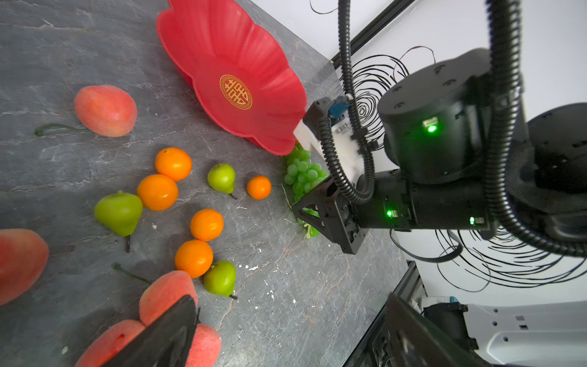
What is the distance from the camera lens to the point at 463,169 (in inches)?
5.45

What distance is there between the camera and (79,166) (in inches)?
6.89

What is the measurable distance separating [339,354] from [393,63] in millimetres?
771

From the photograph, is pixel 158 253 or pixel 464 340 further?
pixel 464 340

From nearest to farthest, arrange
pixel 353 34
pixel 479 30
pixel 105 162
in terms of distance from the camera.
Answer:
pixel 105 162 < pixel 479 30 < pixel 353 34

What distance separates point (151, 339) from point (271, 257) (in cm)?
22.0

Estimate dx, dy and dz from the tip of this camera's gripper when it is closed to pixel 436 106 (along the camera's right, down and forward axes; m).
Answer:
(0.085, -0.094, 0.025)

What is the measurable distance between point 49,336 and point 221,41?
0.376m

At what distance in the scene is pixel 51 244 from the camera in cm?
15.0

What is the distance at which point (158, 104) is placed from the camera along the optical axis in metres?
0.242

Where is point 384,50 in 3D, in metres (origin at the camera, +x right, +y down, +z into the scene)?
(0.316, -0.431, 0.699)

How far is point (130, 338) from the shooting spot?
139 mm

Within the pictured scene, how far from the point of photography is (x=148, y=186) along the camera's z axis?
18.5 centimetres

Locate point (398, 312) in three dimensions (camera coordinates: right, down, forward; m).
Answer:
(0.043, 0.048, 0.083)

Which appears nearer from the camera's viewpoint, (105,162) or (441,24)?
(105,162)

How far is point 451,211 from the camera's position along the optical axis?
0.162 meters

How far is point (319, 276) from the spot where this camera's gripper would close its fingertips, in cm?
26.2

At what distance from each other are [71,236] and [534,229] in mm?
328

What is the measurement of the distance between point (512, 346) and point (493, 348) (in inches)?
0.84

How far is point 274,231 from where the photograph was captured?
30.2 cm

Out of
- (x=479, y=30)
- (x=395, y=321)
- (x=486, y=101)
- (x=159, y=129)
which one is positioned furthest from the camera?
(x=479, y=30)

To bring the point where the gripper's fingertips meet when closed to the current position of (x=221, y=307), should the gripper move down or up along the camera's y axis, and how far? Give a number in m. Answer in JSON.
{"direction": "down", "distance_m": 0.069}

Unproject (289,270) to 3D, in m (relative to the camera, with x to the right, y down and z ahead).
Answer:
(-0.003, 0.114, 0.298)

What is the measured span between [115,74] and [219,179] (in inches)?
5.84

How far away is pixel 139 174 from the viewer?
0.205 m

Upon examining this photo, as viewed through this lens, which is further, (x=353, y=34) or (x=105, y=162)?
(x=353, y=34)

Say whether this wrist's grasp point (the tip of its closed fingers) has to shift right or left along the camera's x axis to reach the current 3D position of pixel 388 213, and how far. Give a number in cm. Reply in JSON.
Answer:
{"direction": "right", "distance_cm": 9.2}
